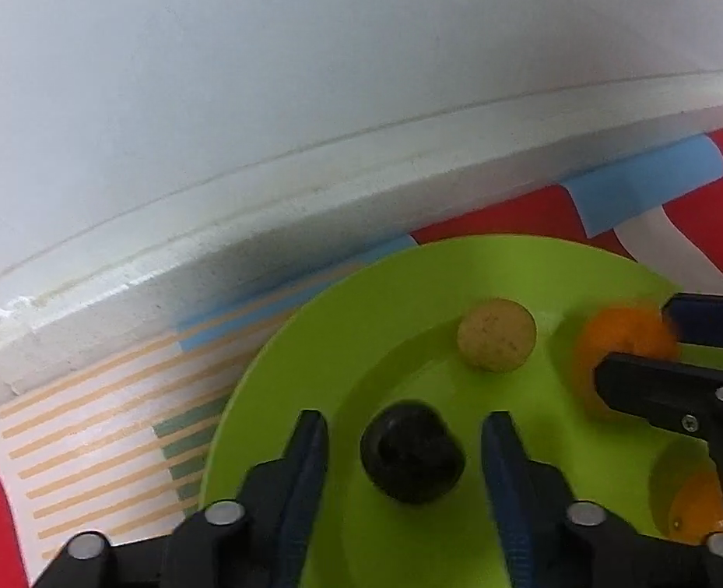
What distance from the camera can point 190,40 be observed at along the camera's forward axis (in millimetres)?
124

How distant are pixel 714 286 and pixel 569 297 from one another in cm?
9.9

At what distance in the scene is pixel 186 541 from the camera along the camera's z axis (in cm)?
6.9

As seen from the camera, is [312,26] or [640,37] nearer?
[312,26]

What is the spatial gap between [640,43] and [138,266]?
26.5 cm

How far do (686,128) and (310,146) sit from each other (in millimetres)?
248

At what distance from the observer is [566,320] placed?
177mm

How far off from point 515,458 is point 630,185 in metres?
0.206

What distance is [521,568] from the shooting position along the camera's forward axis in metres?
0.066

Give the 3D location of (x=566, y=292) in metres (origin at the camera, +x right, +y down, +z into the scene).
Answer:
(0.083, -0.001, 0.181)

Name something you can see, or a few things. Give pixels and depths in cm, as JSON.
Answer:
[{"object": "round tan fruit", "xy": [496, 336], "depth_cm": 16.0}, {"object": "small dark fruit", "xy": [410, 452], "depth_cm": 13.2}]

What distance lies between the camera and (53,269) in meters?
0.153

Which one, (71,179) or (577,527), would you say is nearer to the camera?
(577,527)

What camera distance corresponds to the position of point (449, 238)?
0.195 m

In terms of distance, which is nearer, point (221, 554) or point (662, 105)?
point (221, 554)

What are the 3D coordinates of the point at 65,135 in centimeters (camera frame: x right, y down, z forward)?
(-9.4, -5.0, 12.4)

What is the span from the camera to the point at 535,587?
5.9cm

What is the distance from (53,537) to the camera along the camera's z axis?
136 mm
